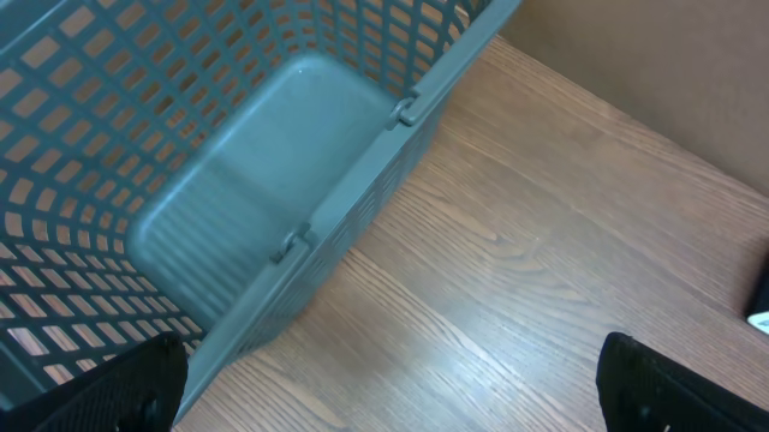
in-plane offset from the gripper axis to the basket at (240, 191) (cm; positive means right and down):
[-18.3, 11.3]
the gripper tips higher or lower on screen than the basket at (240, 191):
lower
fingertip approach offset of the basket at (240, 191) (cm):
38.1
